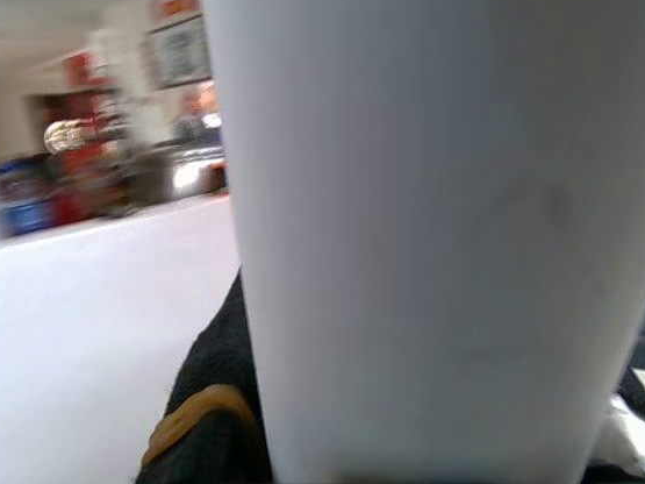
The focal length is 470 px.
Query: How far apart, point to point, are the close white leg at (457,211) and the point at (395,475)?
Result: Roughly 0.041 metres
Query: Need depth of the point at (563,383) from the camera.
Result: Roughly 0.064 metres
Query: Could you estimate how far the close white leg at (457,211) is from the camera?
Result: Roughly 0.052 metres
Query: Checking: how far is the point at (563,383) from the point at (300,307)?
Result: Roughly 0.038 metres
Query: Checking: how far is the point at (300,307) from my camera right now?
Result: Roughly 0.064 metres
Query: Measure how far the point at (604,158) and the point at (337,474) are from each other.
Result: Roughly 0.058 metres
Query: Could you estimate how far the point at (395,475) is from the camera?
Result: Roughly 0.069 metres
Query: What distance is the point at (594,483) from the camera at?
Result: Roughly 0.073 metres
